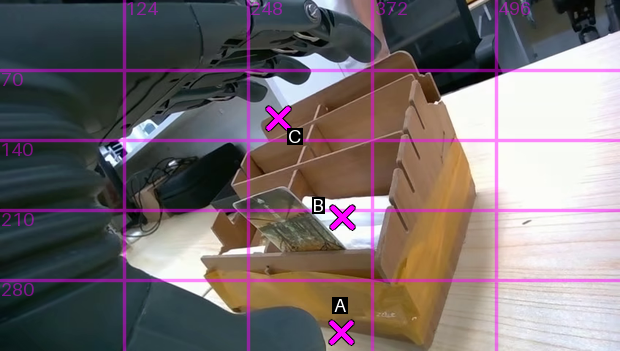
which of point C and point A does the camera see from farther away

point C

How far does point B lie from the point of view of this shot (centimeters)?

about 22.9 centimetres

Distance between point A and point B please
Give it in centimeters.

about 8.3 centimetres

